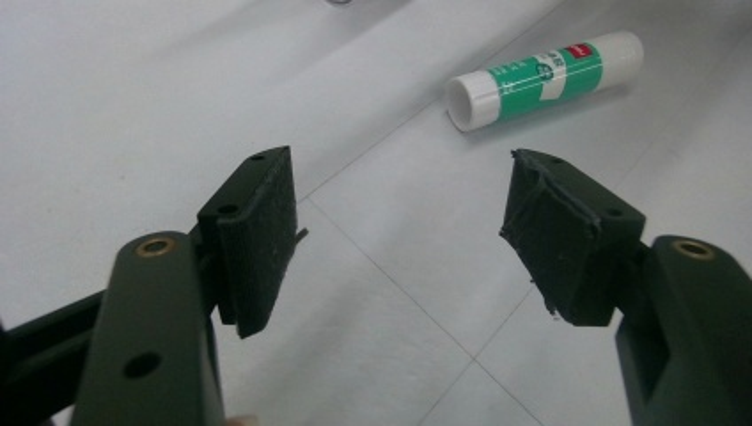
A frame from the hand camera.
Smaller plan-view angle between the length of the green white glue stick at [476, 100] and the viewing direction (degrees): 69 deg
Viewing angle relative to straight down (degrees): 29 deg
